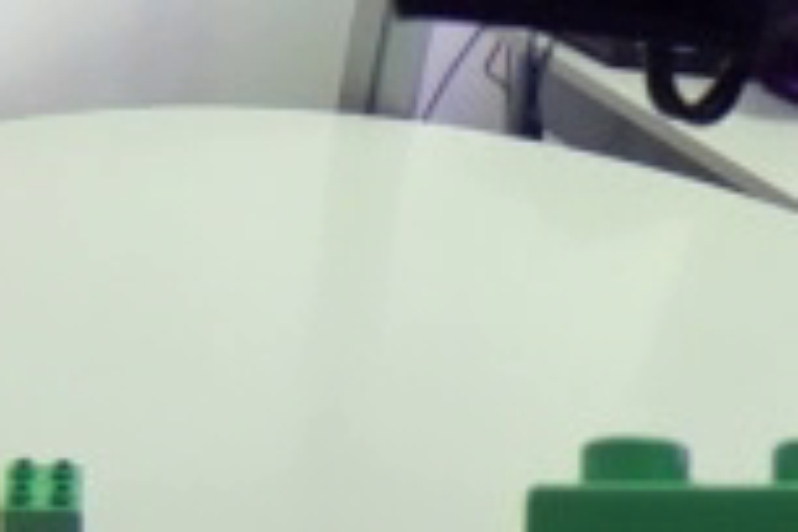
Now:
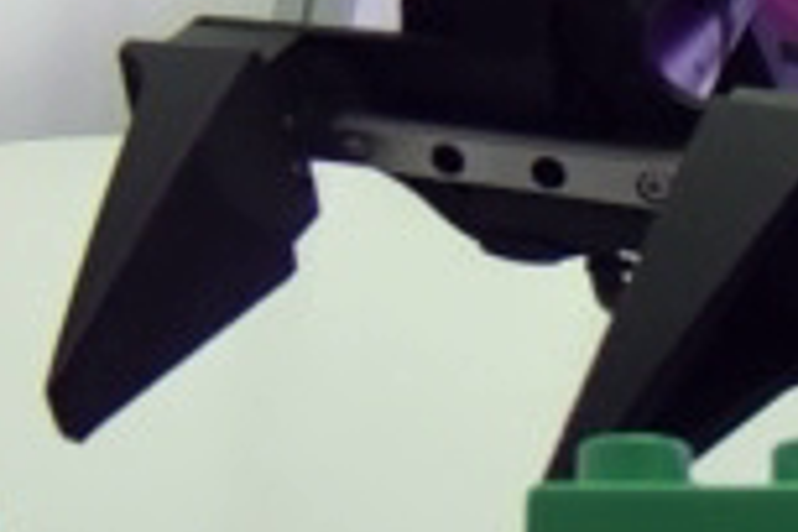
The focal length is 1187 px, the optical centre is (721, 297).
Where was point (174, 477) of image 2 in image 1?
[263, 435]
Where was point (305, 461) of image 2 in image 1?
[392, 427]
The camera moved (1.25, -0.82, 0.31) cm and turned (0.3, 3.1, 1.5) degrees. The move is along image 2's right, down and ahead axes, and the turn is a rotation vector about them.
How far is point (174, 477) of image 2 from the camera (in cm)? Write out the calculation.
Match in image 1: (263, 435)
Lens distortion: too large to triangulate
Estimated depth ≈ 47.7 cm
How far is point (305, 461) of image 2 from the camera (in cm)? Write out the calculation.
Match in image 1: (392, 427)
Lens distortion: too large to triangulate
Estimated depth ≈ 51.9 cm
